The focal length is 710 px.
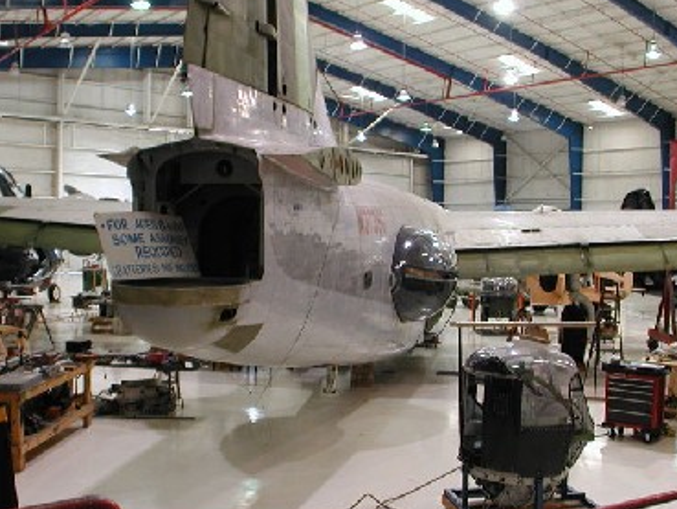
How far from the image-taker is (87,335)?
18.0m

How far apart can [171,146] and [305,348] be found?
2.36 meters

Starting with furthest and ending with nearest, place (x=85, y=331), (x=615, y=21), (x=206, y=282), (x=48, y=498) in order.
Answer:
(x=615, y=21) > (x=85, y=331) > (x=48, y=498) > (x=206, y=282)

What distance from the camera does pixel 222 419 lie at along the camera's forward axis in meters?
9.65

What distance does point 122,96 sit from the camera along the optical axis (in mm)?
34497

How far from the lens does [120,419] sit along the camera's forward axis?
9700 mm

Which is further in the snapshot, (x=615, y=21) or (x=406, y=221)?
(x=615, y=21)

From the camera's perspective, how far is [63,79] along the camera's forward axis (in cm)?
3244

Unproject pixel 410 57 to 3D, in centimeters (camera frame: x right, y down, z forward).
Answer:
(303, -821, 3031)

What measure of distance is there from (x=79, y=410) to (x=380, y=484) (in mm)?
4082

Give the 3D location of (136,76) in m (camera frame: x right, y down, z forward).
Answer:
(-9.60, -8.44, 34.91)

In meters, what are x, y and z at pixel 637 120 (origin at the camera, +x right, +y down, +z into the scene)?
(14.98, -6.68, 35.44)

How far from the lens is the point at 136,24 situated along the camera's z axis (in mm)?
27082

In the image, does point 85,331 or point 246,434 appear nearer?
point 246,434

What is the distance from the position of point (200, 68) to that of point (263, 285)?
1.78m

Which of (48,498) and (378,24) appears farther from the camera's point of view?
(378,24)

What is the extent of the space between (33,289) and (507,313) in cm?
1262

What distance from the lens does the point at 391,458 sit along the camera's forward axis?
819cm

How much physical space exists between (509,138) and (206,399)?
3470 centimetres

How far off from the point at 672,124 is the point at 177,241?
106 ft

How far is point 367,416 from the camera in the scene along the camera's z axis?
1001 cm

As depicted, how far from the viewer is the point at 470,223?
39.6ft

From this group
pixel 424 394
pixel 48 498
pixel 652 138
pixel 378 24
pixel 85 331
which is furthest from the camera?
pixel 652 138
